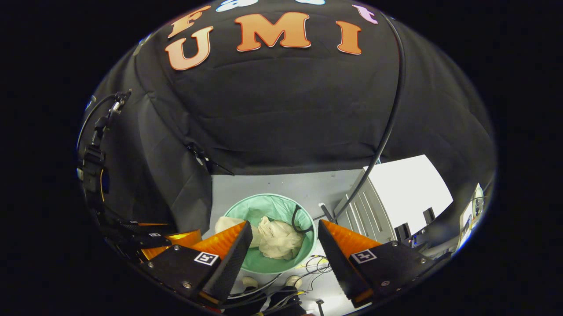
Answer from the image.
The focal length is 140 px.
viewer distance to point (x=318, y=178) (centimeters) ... 125.2
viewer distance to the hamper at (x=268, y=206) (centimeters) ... 63.6
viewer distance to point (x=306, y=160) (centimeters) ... 118.1
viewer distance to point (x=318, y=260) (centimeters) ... 63.1
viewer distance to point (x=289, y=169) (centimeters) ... 125.8
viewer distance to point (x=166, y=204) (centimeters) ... 67.6
